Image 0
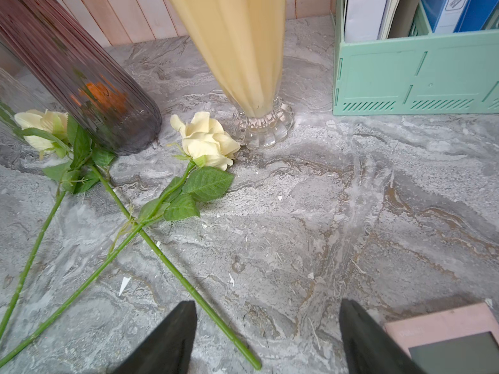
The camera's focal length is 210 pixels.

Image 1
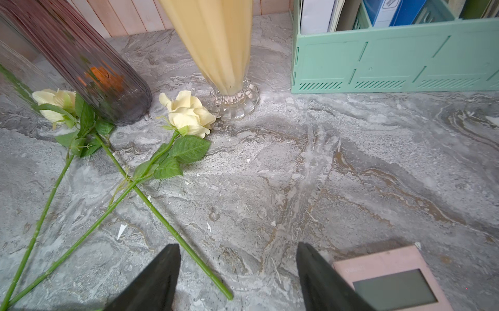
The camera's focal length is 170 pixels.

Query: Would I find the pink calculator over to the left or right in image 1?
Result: right
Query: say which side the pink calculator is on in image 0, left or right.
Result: right
